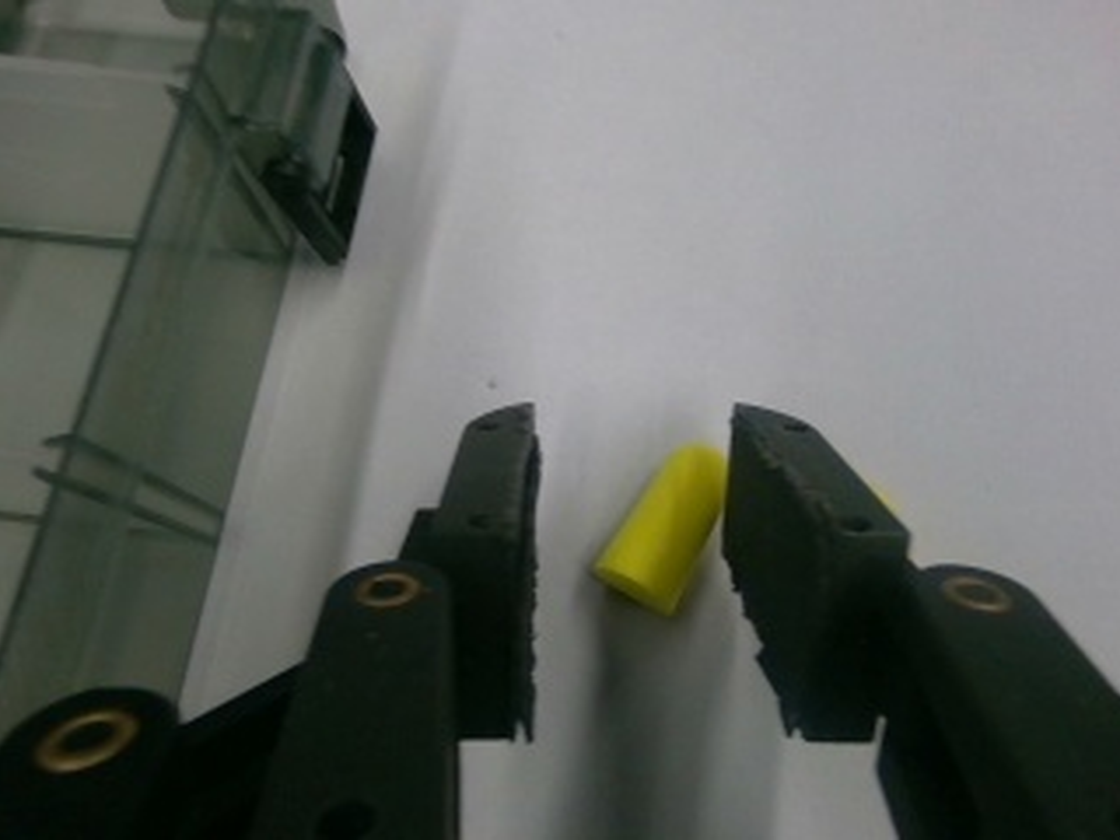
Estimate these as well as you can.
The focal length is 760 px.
* **width of the small yellow earplug (cm):** 1
